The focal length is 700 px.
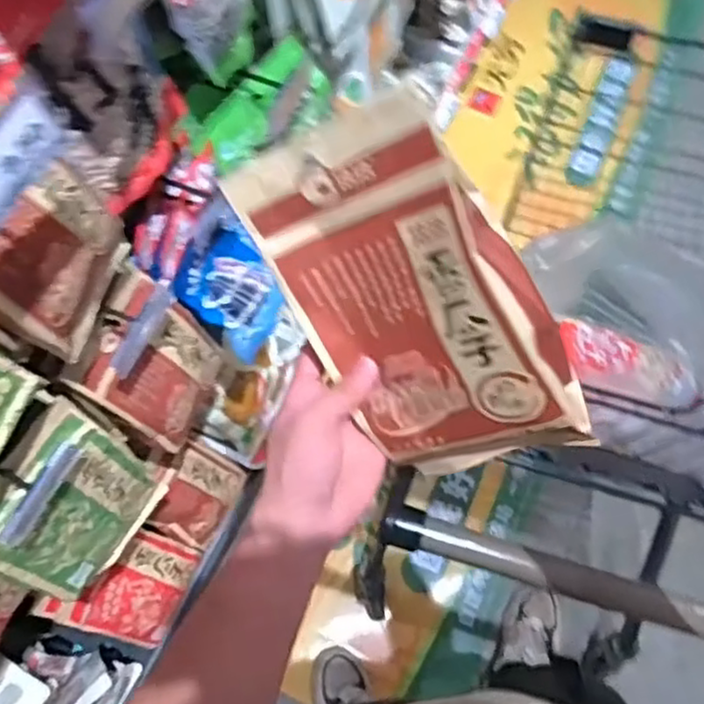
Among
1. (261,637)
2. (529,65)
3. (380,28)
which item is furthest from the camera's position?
(529,65)

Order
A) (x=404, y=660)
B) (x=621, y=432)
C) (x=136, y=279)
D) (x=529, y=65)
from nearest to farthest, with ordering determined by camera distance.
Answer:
(x=136, y=279)
(x=621, y=432)
(x=404, y=660)
(x=529, y=65)

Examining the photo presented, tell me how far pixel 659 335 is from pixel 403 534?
2.263 ft

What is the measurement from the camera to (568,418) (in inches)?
15.20

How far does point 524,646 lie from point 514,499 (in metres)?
0.293

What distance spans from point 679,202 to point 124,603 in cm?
113.7

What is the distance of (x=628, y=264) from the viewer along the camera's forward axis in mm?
946

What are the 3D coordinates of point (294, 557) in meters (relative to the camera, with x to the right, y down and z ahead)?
(-0.032, 0.116, 0.394)

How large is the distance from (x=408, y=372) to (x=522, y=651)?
0.993 meters

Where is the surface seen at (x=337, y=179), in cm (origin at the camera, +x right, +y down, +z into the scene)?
(-0.8, -9.0, 36.5)

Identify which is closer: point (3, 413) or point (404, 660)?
point (3, 413)

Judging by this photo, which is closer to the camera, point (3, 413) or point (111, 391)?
point (3, 413)

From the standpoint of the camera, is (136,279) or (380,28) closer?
(136,279)

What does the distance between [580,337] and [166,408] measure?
0.560 metres

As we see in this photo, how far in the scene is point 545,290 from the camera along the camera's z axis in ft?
2.925

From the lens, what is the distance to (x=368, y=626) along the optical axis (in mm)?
1389

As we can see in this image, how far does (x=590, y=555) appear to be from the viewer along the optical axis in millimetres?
1387

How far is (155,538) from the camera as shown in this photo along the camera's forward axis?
1.090 m

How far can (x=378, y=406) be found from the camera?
1.423ft

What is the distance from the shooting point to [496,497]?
55.89 inches

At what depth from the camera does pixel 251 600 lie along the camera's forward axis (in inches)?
14.95

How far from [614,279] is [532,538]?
64.7 cm

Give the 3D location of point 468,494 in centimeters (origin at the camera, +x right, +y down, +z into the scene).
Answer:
(23.5, 28.8, 141.3)
